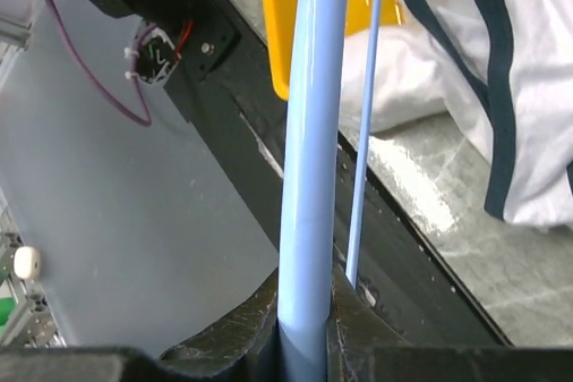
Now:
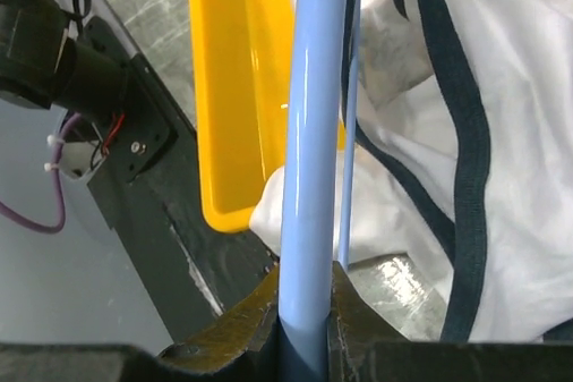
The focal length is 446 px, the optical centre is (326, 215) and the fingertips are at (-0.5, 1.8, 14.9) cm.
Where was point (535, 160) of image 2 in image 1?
[543, 25]
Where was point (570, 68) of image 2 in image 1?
out of view
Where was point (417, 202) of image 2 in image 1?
[451, 52]
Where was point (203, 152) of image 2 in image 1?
[270, 29]
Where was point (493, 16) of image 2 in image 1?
out of view
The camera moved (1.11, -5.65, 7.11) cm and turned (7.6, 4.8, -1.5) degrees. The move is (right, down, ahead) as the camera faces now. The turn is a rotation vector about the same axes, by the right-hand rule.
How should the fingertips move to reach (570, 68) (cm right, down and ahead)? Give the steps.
In image 1: out of view, so can't triangulate
Estimated depth ~ 18.4 cm
Right of the camera = (x - centre x) * depth / focal length = (570 - 326) * 18.4 / 446 = 10.1 cm
Down from the camera = (y - centre y) * depth / focal length = (68 - 215) * 18.4 / 446 = -6.1 cm
Offset = (right, down, depth) - fingertips = (10.1, -6.1, 18.4) - (-0.5, 1.8, 14.9) = (10.6, -7.9, 3.5) cm
Between the fingers? no
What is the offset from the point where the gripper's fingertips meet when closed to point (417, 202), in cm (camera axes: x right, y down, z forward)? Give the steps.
In image 1: (451, 52)
Lens distortion: small
Corrected for the turn = (451, 52) rotated by (-7.6, -4.8, 1.5) degrees = (411, 121)
Parallax in y = 121 - 202 = -81 px
Pixels from centre = 121 - 215 = -94 px
Depth = (focal length * move down - pixels from centre * move ahead) / parallax = (446 * (-5.65) - (-94) * 7.11) / (-81) = (-2519.9 - (-668.34)) / (-81) = -1851.56 / (-81) = 22.9 cm
Right of the camera = (x - centre x) * depth / focal length = (417 - 326) * 22.9 / 446 = 4.7 cm
Down from the camera = (y - centre y) * depth / focal length = (202 - 215) * 22.9 / 446 = -0.7 cm
Offset = (right, down, depth) - fingertips = (4.7, -0.7, 22.9) - (-0.5, 1.8, 14.9) = (5.2, -2.5, 8.0) cm
Between the fingers? no
